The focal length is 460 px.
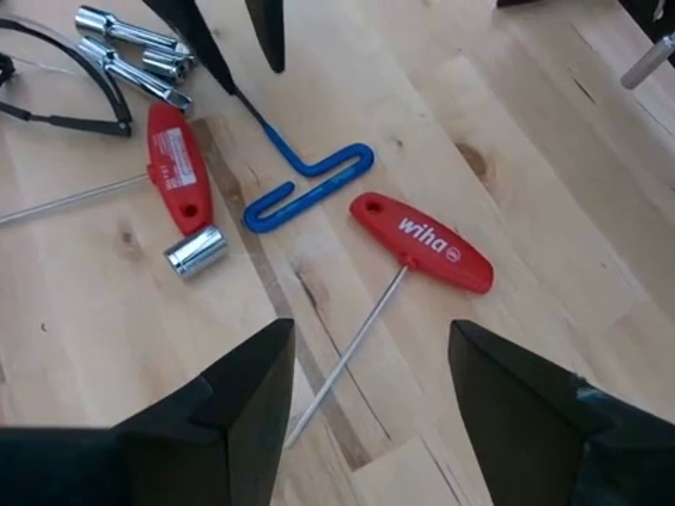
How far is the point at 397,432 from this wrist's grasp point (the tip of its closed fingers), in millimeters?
105

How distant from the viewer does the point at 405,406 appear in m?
0.199

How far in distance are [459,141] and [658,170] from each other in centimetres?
11.9

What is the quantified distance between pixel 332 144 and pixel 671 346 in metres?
0.199

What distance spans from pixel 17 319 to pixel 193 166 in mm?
105

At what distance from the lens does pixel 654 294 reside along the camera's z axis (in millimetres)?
233

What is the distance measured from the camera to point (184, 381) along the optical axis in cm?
19.5

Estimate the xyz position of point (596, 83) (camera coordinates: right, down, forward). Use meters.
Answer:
(0.165, -0.108, 0.289)

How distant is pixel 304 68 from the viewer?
0.272 m

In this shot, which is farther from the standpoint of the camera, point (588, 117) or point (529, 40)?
point (529, 40)

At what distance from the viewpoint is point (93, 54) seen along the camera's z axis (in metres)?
0.250

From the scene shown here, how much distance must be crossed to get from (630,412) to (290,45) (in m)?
0.271

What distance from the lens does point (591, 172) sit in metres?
0.260

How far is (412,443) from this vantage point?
193 millimetres

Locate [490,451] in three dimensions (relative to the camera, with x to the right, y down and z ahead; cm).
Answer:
(2.8, 3.7, 8.5)

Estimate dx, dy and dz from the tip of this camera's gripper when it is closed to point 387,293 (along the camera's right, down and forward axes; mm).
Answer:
(15, 0, 110)

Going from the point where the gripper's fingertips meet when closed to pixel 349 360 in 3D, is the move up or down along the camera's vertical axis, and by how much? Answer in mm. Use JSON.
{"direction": "down", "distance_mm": 30}

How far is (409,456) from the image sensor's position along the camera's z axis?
19.1cm

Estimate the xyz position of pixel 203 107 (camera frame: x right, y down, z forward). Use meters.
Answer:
(-0.076, -0.082, 0.254)

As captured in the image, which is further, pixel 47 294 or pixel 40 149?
pixel 40 149

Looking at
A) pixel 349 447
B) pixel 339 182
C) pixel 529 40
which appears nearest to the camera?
pixel 349 447

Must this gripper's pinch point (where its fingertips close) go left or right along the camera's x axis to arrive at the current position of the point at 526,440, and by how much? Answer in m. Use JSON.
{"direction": "right", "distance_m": 0.021}

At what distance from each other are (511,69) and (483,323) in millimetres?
169

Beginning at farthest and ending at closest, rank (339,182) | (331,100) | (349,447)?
(331,100)
(339,182)
(349,447)

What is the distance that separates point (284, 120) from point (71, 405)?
175 mm

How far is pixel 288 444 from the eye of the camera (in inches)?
7.43

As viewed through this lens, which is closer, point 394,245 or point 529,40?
point 394,245
